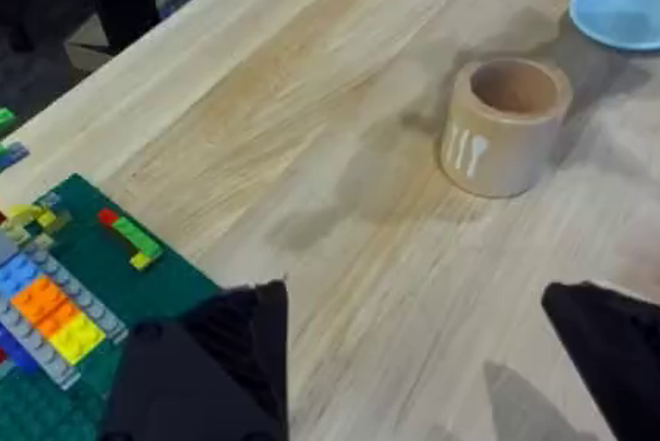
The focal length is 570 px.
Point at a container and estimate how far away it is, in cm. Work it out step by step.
Position in the image: (506, 123)
Opposite edges: (477, 195), (523, 58)
Size in pixels = sqrt((523 - 477)^2 + (195 - 58)^2) = 145 px
True size: about 7.7 cm
Depth = focal length * true size / size in pixels = 570 * 7.7 / 145 = 30.3 cm
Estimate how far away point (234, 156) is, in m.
0.361
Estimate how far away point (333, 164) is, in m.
0.351
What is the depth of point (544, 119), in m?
0.283
